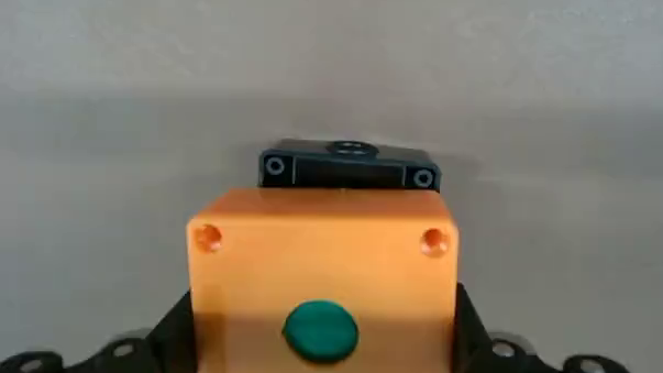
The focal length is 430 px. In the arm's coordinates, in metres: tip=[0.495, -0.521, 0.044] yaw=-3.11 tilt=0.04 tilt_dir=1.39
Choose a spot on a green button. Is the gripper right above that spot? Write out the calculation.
Green button: at (321, 329)
Where the gripper would land: (331, 293)
Gap right in the image ≈ -0.001 m
Gap up in the image ≈ 0.004 m
Image right, in the arm's axes = (cos(yaw), sin(yaw)) = (cos(-3.11), sin(-3.11)) = (-1.000, -0.032)
Image up, in the arm's axes = (-sin(yaw), cos(yaw)) = (0.032, -1.000)
Move = gap right * image right + gap up * image up = -0.001 * (-1.000, -0.032) + 0.004 * (0.032, -1.000) = (0.001, -0.004) m
Target = tip + move = (0.495, -0.521) + (0.001, -0.004) = (0.496, -0.525) m
Length of the move = sqrt(0.001^2 + (-0.004)^2) = 0.004 m
Lined up (within 0.02 m)? 0.004 < 0.02, so yes
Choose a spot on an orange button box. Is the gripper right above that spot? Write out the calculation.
Orange button box: at (321, 302)
Where the gripper would land: (331, 293)
Gap right in the image ≈ -0.001 m
Gap up in the image ≈ 0.013 m, after correcting for the viewing angle (in raw pixels, the point is below the landing spot)
Image right, in the arm's axes = (cos(yaw), sin(yaw)) = (cos(-3.11), sin(-3.11)) = (-1.000, -0.032)
Image up, in the arm's axes = (-sin(yaw), cos(yaw)) = (0.032, -1.000)
Move = gap right * image right + gap up * image up = -0.001 * (-1.000, -0.032) + 0.013 * (0.032, -1.000) = (0.001, -0.013) m
Target = tip + move = (0.495, -0.521) + (0.001, -0.013) = (0.496, -0.534) m
Length of the move = sqrt(0.001^2 + (-0.013)^2) = 0.013 m
Lined up (within 0.02 m)? 0.013 < 0.02, so yes
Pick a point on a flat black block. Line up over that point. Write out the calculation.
Flat black block: at (349, 166)
Where the gripper would land: (331, 293)
Gap right in the image ≈ 0.006 m
Gap up in the image ≈ 0.044 m
Image right, in the arm's axes = (cos(yaw), sin(yaw)) = (cos(-3.11), sin(-3.11)) = (-1.000, -0.032)
Image up, in the arm's axes = (-sin(yaw), cos(yaw)) = (0.032, -1.000)
Move = gap right * image right + gap up * image up = 0.006 * (-1.000, -0.032) + 0.044 * (0.032, -1.000) = (-0.005, -0.044) m
Target = tip + move = (0.495, -0.521) + (-0.005, -0.044) = (0.490, -0.565) m
Length of the move = sqrt((-0.005)^2 + (-0.044)^2) = 0.044 m
Lined up already (within 0.02 m)? 0.044 >= 0.02, so no
